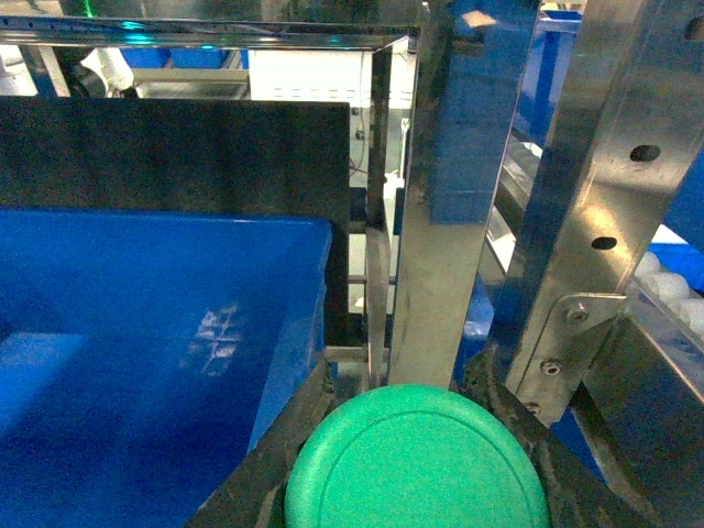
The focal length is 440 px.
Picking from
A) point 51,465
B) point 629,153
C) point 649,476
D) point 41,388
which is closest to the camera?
point 629,153

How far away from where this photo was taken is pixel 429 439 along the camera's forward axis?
0.229 ft

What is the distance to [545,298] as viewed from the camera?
0.811 ft

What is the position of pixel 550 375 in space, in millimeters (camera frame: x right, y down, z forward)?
(123, 66, 287)

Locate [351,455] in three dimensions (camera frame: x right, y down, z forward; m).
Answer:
(-0.001, 0.029, 0.070)

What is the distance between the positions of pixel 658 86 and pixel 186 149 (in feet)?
1.260

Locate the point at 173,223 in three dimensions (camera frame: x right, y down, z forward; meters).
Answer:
(-0.188, -0.050, 0.446)

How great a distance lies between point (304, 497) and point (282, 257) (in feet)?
1.323

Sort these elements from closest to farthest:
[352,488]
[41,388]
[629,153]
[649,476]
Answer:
[352,488] → [629,153] → [649,476] → [41,388]

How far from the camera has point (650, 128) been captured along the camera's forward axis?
186mm

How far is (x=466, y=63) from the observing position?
148mm

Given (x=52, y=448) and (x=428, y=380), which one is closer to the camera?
(x=428, y=380)

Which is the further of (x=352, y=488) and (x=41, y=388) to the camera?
(x=41, y=388)

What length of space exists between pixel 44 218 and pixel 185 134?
178 mm

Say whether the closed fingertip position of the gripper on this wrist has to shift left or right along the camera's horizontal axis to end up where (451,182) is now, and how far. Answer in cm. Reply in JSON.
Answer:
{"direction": "right", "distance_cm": 2.7}

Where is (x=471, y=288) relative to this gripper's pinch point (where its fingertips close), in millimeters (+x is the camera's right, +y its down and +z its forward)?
(46, -15, 117)

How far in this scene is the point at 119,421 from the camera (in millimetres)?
439

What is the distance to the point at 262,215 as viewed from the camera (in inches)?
17.88

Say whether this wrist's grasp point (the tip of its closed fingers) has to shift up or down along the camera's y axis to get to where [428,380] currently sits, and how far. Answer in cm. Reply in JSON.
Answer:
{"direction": "down", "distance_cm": 4.0}

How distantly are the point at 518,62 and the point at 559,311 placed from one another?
0.496 ft

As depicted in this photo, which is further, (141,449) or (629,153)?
(141,449)

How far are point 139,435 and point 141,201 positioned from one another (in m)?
0.233

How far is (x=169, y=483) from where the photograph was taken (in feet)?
1.272

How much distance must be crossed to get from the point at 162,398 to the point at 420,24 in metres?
0.439

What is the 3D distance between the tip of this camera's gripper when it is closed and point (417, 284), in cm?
11.3

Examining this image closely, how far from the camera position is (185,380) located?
1.574ft

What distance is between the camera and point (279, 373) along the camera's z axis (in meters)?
0.269
